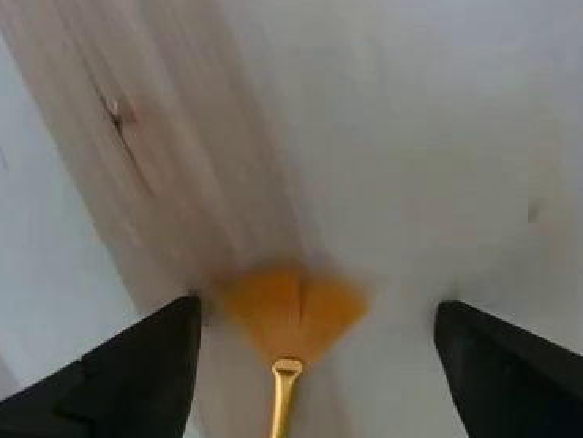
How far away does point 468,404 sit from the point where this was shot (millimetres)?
~94 millimetres.
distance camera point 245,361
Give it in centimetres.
~10.1 centimetres.
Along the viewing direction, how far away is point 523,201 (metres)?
~0.088 metres.
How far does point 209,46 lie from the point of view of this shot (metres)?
~0.078 metres.
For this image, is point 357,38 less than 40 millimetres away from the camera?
No.
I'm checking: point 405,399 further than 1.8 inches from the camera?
Yes.
